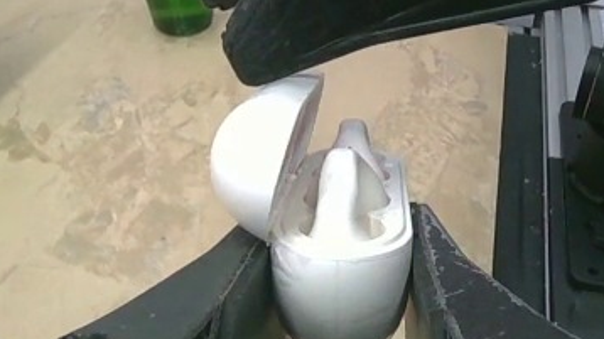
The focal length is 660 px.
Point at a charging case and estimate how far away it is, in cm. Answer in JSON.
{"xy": [329, 209], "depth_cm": 11.0}
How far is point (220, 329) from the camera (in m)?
0.079
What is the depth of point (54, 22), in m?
0.669
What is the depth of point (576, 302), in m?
0.425
